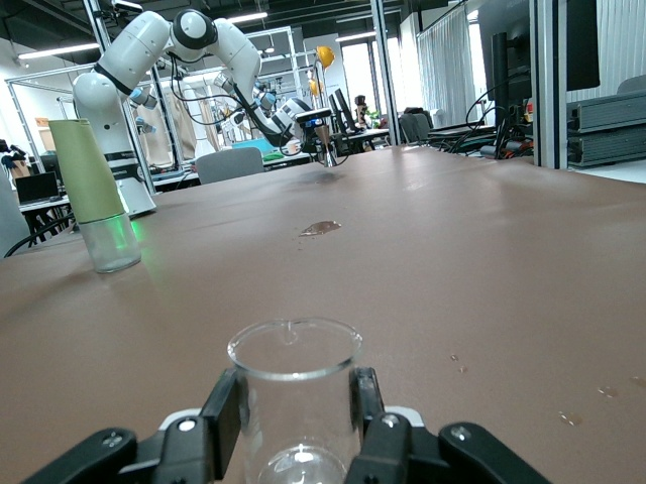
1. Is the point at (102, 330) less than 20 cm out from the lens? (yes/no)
No
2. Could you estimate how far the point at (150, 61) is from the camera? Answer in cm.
104 cm
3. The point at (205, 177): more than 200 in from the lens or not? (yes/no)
No
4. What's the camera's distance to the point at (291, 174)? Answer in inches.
60 in
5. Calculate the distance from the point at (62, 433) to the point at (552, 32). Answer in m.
0.80 m
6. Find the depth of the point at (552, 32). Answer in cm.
62 cm
